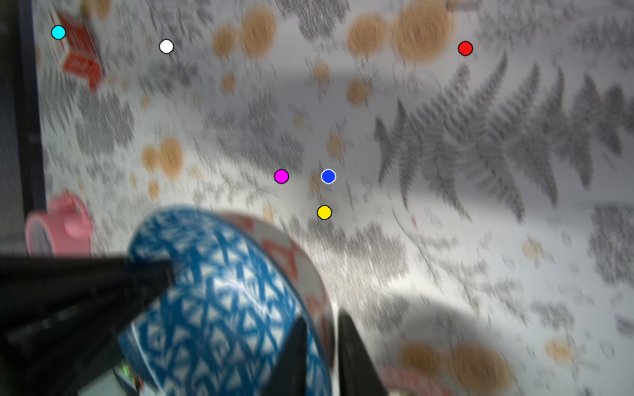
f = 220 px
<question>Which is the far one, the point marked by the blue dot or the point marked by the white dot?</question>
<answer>the point marked by the white dot</answer>
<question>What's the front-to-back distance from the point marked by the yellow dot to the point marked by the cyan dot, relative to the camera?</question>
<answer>roughly 7.8 centimeters</answer>
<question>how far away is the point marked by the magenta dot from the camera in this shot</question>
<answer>roughly 21.8 centimeters</answer>
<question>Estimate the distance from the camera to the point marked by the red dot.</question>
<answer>roughly 15.2 centimeters</answer>
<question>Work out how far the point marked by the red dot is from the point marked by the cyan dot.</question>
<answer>roughly 46.6 centimeters</answer>
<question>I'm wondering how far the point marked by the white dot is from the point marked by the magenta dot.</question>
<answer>roughly 20.6 centimeters</answer>
